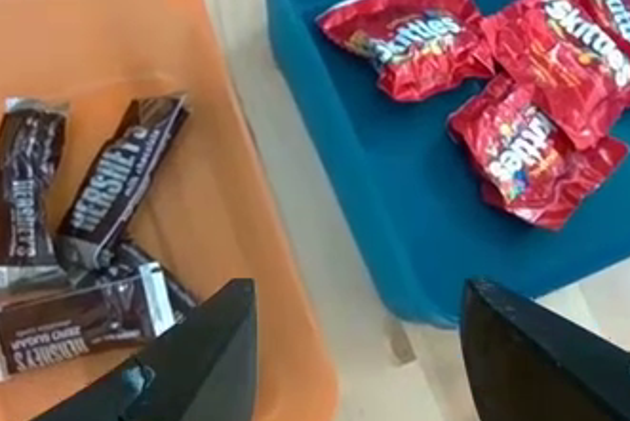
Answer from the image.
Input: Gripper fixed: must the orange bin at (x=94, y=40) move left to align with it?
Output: No.
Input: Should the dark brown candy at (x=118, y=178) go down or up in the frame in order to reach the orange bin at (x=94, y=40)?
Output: Up.
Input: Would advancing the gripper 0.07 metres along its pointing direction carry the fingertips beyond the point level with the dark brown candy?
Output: No.
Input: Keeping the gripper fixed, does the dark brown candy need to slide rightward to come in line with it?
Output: Yes.
